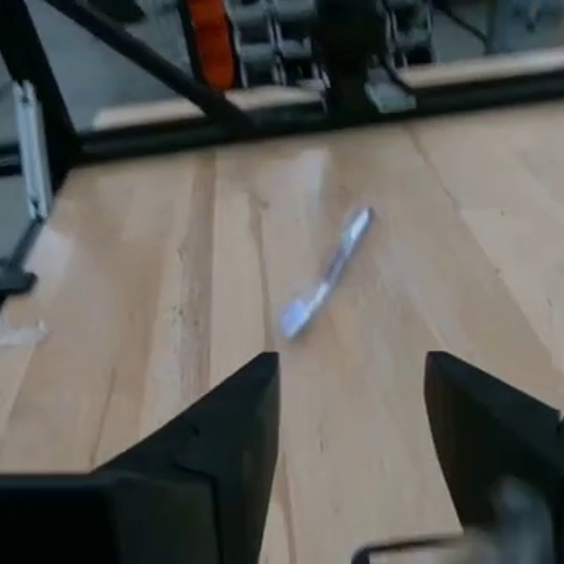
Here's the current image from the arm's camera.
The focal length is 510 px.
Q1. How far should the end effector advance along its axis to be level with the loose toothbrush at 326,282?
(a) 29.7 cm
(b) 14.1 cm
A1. (a) 29.7 cm

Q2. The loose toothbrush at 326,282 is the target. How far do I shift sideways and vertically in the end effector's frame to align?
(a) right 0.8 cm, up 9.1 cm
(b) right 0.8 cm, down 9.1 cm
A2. (b) right 0.8 cm, down 9.1 cm

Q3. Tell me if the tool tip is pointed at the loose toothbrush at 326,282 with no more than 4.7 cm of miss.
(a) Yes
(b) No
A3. (b) No

